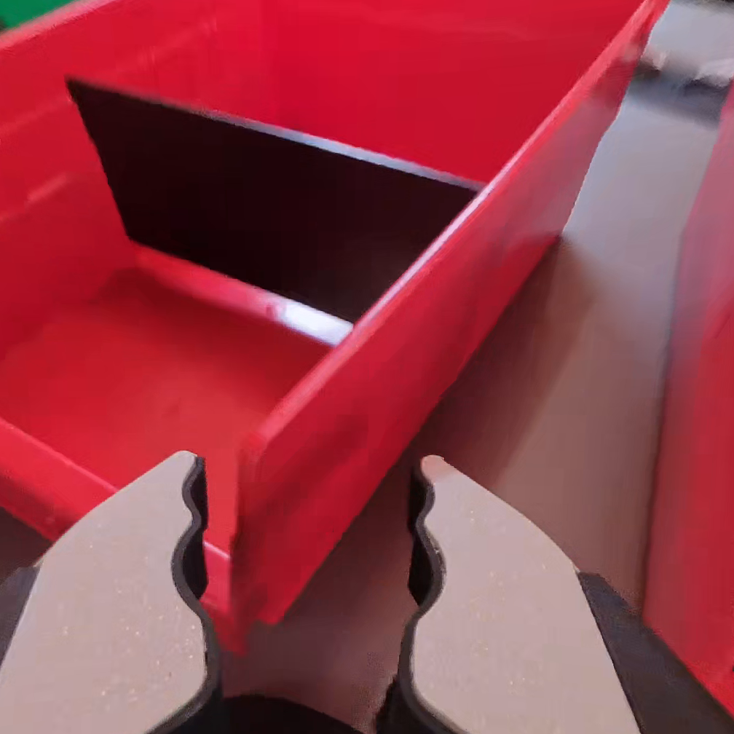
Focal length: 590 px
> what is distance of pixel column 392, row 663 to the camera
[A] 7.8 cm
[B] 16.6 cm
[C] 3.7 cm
B
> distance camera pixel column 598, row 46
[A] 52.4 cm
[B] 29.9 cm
B
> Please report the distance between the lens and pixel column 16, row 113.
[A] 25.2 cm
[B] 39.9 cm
A
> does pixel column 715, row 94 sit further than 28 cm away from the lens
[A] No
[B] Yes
B
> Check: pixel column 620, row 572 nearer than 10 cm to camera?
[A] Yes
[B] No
B
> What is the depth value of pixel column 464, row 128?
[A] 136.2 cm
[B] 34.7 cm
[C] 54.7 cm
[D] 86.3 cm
B
